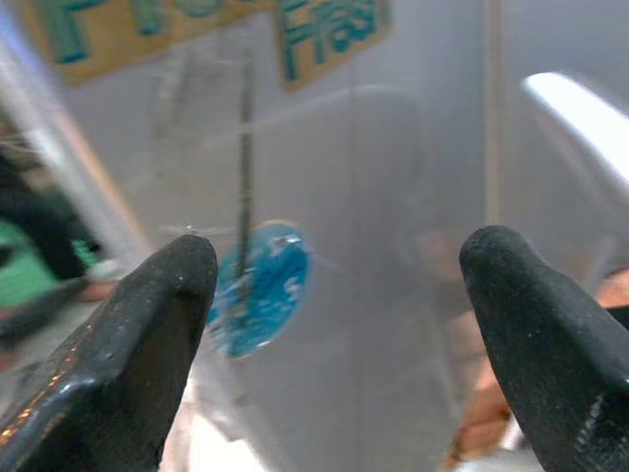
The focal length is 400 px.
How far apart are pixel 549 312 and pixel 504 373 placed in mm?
22

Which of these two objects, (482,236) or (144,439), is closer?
(144,439)

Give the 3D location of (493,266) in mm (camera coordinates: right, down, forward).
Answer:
(39, 8, 85)

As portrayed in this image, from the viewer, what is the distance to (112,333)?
0.06 metres

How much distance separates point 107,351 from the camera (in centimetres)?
5.8

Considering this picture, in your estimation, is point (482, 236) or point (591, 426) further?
point (482, 236)

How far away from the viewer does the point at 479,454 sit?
0.83m

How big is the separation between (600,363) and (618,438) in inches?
0.42

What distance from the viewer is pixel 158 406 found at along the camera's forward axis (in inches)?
2.71

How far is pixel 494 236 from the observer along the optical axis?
90mm

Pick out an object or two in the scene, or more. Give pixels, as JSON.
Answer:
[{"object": "round blue sticker", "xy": [257, 288]}]

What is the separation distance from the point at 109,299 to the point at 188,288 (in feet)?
0.04

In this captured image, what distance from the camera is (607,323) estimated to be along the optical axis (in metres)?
0.06

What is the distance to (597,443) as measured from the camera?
6.0 cm

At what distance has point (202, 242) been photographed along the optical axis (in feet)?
0.31

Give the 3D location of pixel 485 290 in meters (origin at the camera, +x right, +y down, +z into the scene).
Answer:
(0.039, 0.013, 0.089)
